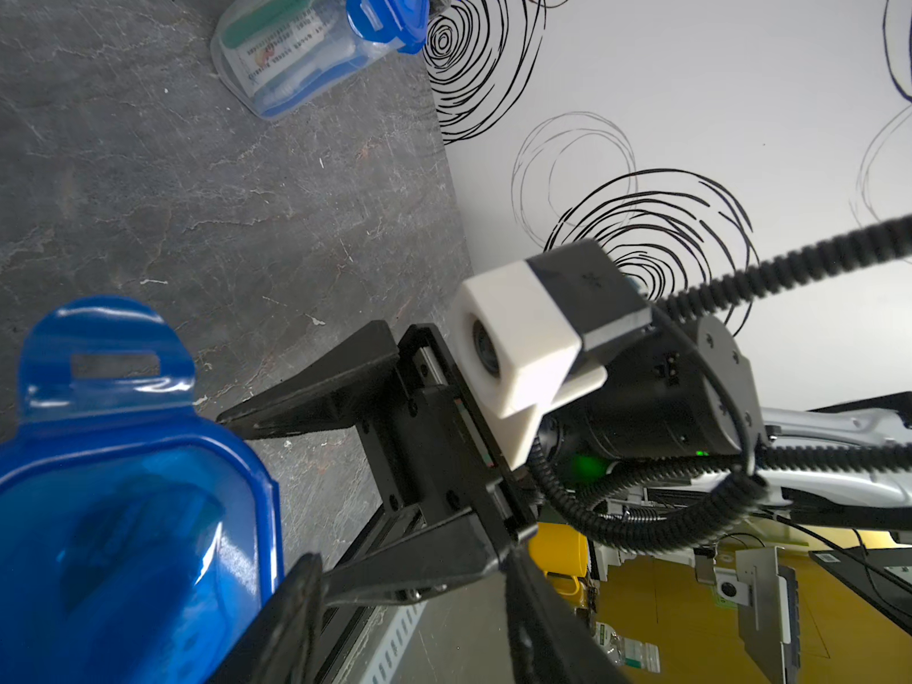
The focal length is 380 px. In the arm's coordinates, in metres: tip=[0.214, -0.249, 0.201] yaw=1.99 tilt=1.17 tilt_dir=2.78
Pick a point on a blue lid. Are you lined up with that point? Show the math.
Blue lid: at (394, 22)
Where the gripper would land if it went straight down: (288, 541)
Gap right in the picture ≈ 0.059 m
Gap up in the picture ≈ 0.260 m
Picture right, in the arm's axes = (cos(yaw), sin(yaw)) = (cos(1.99), sin(1.99)) = (-0.407, 0.913)
Picture up, in the arm's axes = (-sin(yaw), cos(yaw)) = (-0.913, -0.407)
Move = gap right × picture right + gap up × picture up = 0.059 × (-0.407, 0.913) + 0.260 × (-0.913, -0.407) = (-0.261, -0.052) m
New position = tip + move = (0.214, -0.249) + (-0.261, -0.052) = (-0.047, -0.301) m
Length of the move = √((-0.261)² + (-0.052)²) = 0.266 m
Lined up (within 0.02 m)? 0.266 ≥ 0.02, so no
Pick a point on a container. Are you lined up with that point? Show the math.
Container: at (288, 48)
Where the gripper would land if it went straight down: (288, 541)
Gap right in the picture ≈ 0.044 m
Gap up in the picture ≈ 0.275 m
Picture right, in the arm's axes = (cos(yaw), sin(yaw)) = (cos(1.99), sin(1.99)) = (-0.407, 0.913)
Picture up, in the arm's axes = (-sin(yaw), cos(yaw)) = (-0.913, -0.407)
Move = gap right × picture right + gap up × picture up = 0.044 × (-0.407, 0.913) + 0.275 × (-0.913, -0.407) = (-0.269, -0.072) m
New position = tip + move = (0.214, -0.249) + (-0.269, -0.072) = (-0.055, -0.321) m
Length of the move = √((-0.269)² + (-0.072)²) = 0.278 m
Lined up (within 0.02 m)? 0.278 ≥ 0.02, so no
